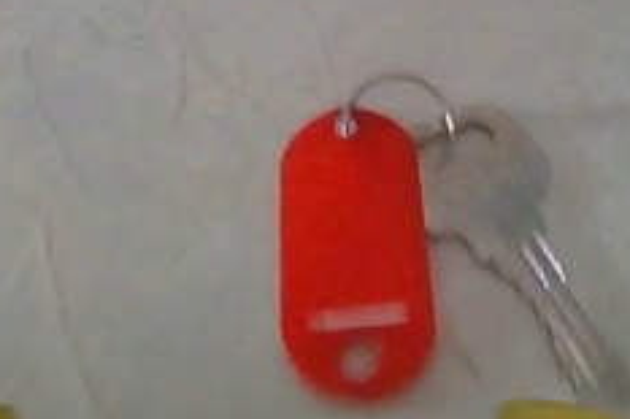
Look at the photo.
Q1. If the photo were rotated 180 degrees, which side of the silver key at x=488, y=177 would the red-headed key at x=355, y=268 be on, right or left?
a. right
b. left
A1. a

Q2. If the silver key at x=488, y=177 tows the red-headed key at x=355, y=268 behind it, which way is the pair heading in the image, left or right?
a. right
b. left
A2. a

